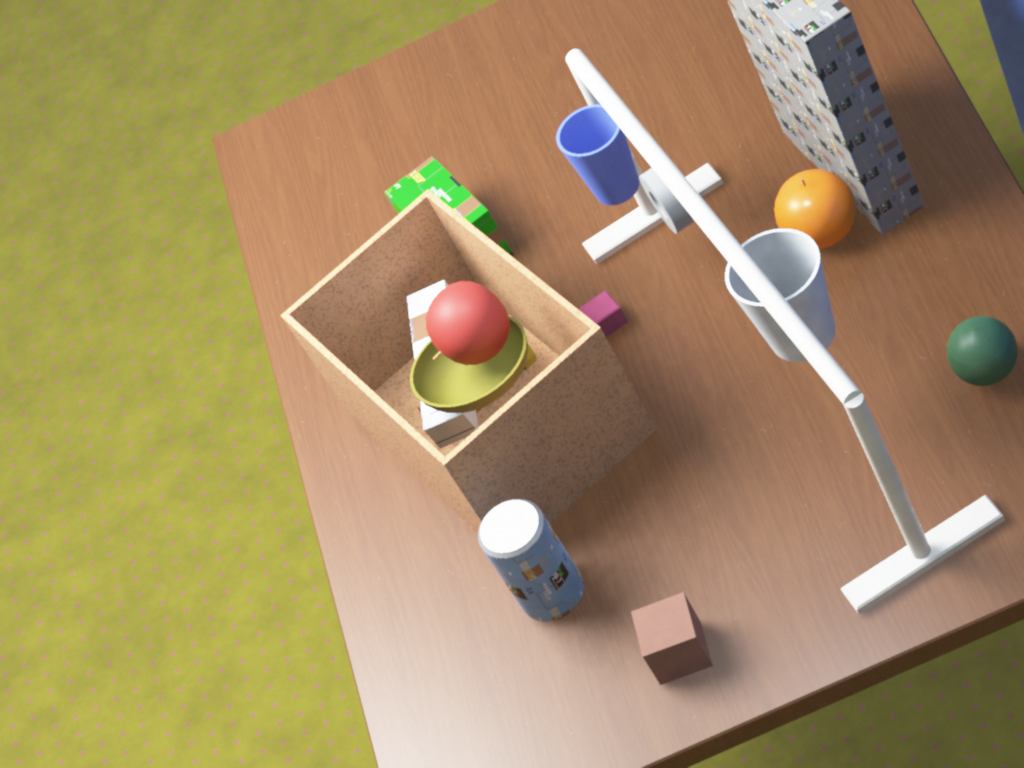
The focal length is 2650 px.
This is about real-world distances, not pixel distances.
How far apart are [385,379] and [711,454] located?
1.310 feet

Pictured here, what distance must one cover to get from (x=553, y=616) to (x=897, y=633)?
13.37 inches

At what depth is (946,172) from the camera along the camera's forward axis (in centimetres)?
271.2

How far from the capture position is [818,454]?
2.557m

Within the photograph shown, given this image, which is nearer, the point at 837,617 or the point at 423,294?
the point at 837,617

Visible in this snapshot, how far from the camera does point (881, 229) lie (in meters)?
2.685

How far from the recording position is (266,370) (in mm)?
3786

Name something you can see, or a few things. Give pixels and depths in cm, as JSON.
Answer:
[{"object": "can", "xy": [531, 560], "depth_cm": 247.5}, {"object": "box", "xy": [830, 100], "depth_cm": 254.1}]

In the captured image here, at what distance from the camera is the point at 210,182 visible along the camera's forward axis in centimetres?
407.2

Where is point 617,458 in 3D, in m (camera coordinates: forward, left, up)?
(2.636, -0.105, -0.074)

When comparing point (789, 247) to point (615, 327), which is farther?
point (615, 327)

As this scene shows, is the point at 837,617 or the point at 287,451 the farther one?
the point at 287,451

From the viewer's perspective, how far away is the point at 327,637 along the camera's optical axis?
3.453m

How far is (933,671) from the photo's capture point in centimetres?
309.5

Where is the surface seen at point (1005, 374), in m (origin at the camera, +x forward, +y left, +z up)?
(2.502, -0.466, 0.009)

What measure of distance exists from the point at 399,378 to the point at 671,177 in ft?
1.538

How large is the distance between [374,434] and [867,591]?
0.594 m

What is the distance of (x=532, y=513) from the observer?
2.482 m
